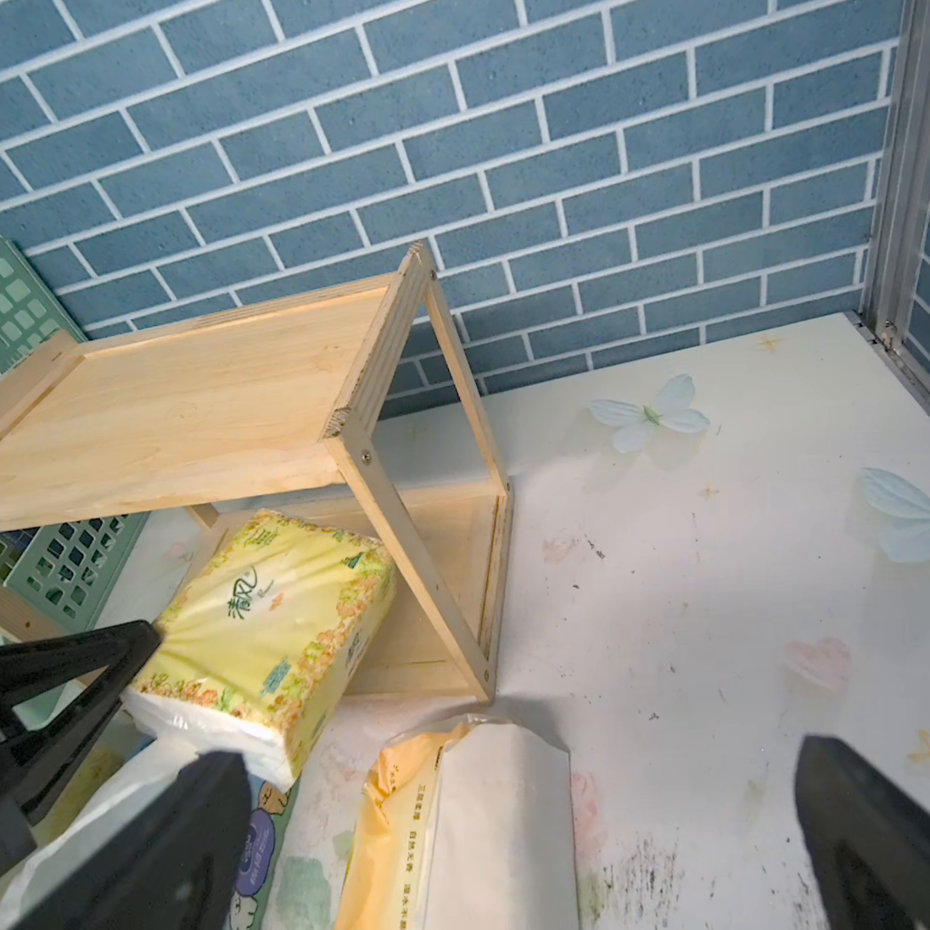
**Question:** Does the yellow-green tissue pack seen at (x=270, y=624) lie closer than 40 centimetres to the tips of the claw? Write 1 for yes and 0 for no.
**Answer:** 1

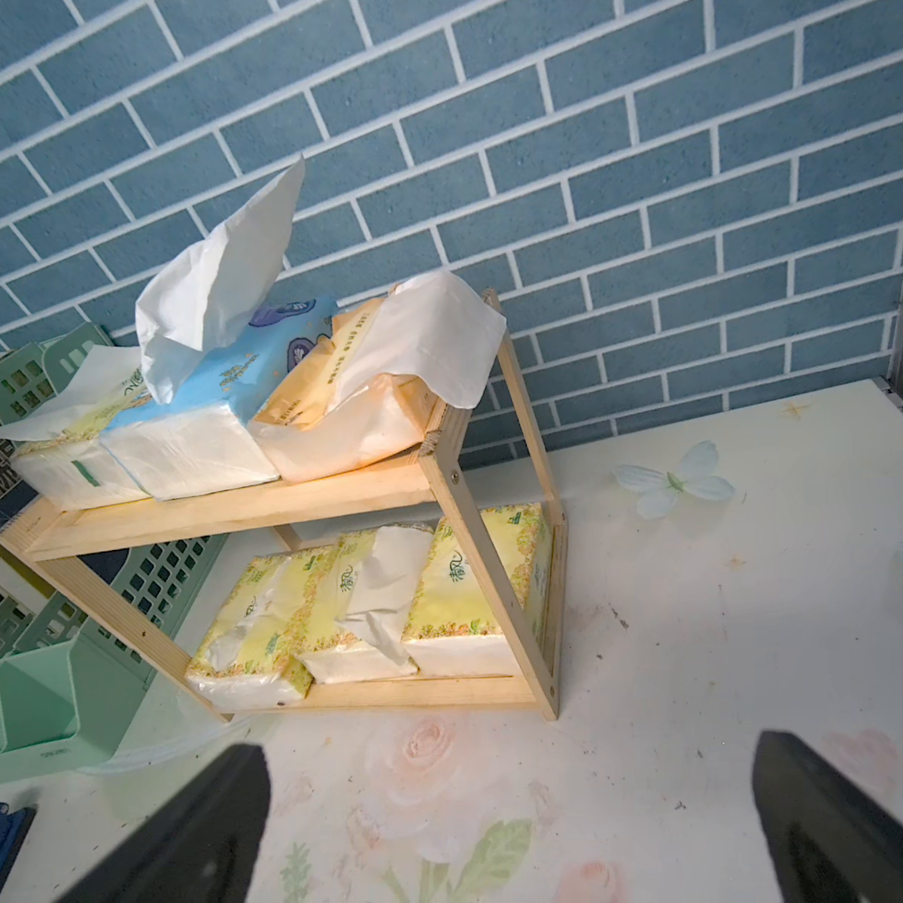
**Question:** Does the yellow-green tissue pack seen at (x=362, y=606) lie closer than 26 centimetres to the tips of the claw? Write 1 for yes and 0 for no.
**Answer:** 0

